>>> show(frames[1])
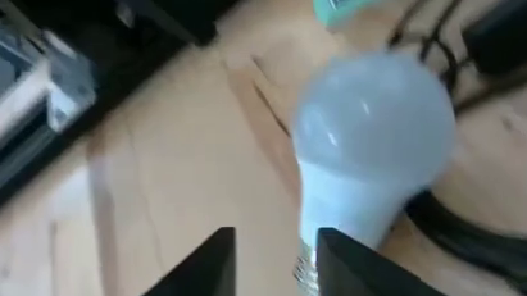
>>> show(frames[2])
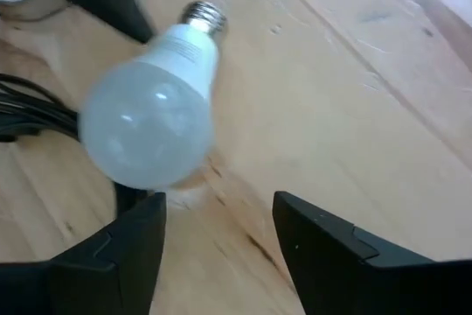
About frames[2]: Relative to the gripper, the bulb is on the left.
